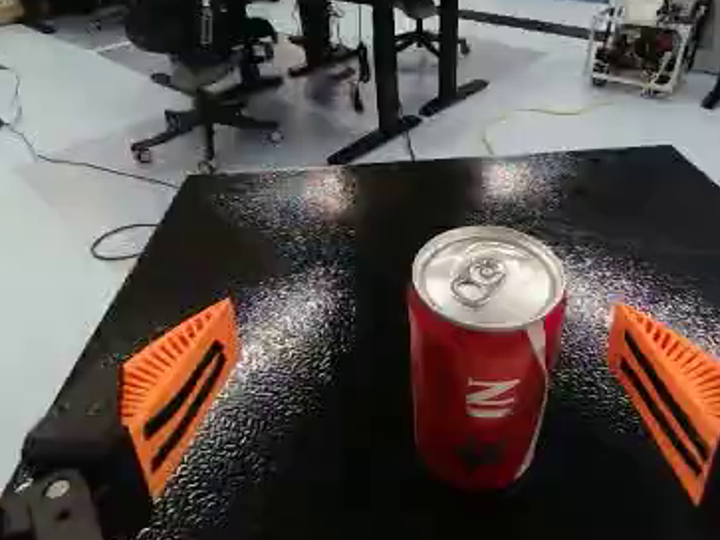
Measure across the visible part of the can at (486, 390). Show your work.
Actual span ≈ 11.3 cm
Endpoints: (486, 227), (486, 487)
Span in pixels = 487 − 227 = 260 px
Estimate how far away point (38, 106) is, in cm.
265.7
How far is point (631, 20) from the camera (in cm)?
256.1
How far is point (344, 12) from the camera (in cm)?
406.8
